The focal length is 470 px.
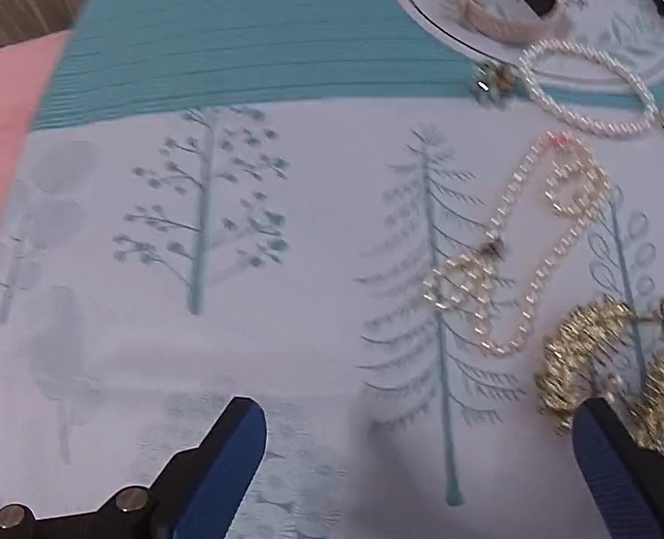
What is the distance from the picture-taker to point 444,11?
0.234 m

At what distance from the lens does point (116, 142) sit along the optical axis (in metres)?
0.221

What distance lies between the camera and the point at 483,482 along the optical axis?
0.153 meters

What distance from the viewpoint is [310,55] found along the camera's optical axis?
0.228 meters

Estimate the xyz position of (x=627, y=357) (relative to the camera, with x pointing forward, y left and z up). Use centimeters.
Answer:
(16.1, -11.8, -3.7)

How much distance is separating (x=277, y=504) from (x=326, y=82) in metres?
0.189

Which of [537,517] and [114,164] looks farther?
[114,164]

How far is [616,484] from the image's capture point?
0.074 m

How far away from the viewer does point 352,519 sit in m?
0.154

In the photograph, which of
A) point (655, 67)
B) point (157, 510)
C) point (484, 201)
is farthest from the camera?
point (655, 67)

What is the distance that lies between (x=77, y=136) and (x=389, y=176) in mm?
173

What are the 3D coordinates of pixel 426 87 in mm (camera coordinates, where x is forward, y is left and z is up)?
(215, -44, 89)

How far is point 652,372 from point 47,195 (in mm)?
300

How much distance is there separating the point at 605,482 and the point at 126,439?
0.170 m

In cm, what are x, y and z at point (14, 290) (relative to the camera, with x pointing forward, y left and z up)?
(19.9, 16.3, -1.0)

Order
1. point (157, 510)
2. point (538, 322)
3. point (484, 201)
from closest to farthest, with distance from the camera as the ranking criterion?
point (157, 510)
point (538, 322)
point (484, 201)

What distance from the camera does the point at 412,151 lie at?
202mm

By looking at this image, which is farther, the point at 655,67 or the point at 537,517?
the point at 655,67

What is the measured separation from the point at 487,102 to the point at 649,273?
0.112m

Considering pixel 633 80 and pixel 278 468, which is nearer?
pixel 278 468

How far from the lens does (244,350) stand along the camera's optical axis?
0.179 m

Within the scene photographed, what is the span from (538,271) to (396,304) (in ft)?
0.197

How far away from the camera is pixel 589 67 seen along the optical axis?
8.42 inches
